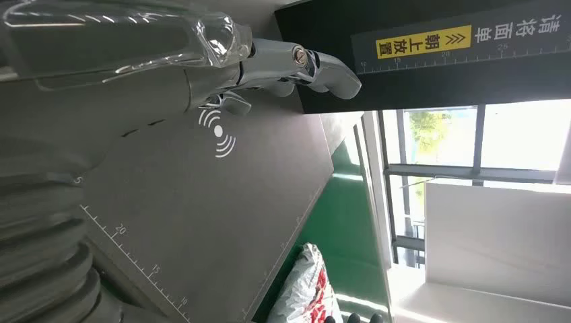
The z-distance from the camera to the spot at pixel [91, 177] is 0.19 metres.
